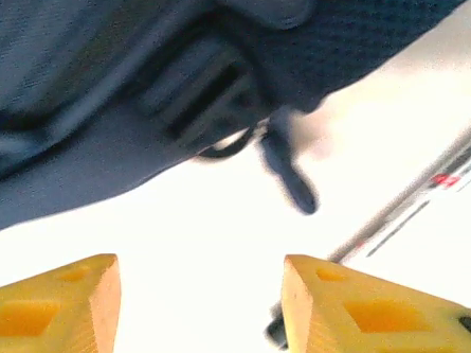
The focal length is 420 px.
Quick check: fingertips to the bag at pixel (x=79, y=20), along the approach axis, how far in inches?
Measured along the approach axis, the fingertips are short of the bag by 1.6 inches.
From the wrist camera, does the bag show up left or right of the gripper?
With the gripper as reference, the bag sits to the left.
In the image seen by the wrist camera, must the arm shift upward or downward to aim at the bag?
Per the wrist feed, pointing the jaws at the bag needs a move up.
